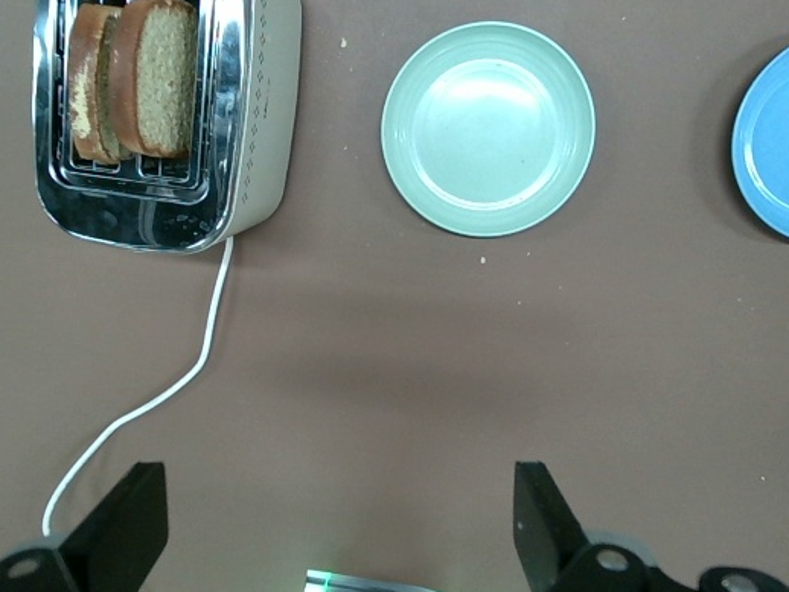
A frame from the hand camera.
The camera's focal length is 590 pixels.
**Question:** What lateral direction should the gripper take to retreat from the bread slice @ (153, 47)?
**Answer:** right

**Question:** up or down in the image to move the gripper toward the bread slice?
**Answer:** up

